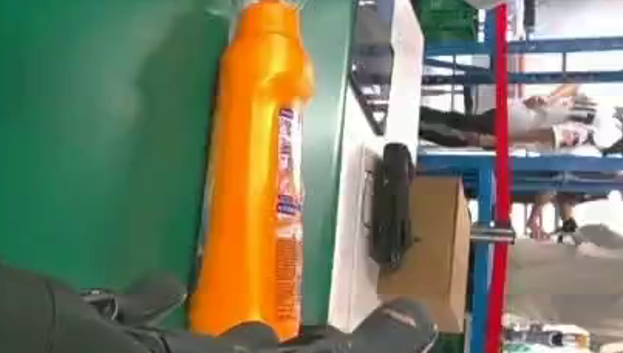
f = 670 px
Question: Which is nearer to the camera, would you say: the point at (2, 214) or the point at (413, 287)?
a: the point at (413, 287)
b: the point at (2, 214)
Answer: b

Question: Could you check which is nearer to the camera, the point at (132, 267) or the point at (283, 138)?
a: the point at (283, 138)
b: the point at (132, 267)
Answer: b

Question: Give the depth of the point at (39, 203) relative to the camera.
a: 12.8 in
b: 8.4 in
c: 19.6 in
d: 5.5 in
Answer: a

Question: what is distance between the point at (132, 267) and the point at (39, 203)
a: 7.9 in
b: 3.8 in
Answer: b

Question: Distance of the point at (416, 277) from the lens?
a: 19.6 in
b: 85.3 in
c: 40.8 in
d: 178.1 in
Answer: c

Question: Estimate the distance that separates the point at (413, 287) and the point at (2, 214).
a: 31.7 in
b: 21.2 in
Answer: a

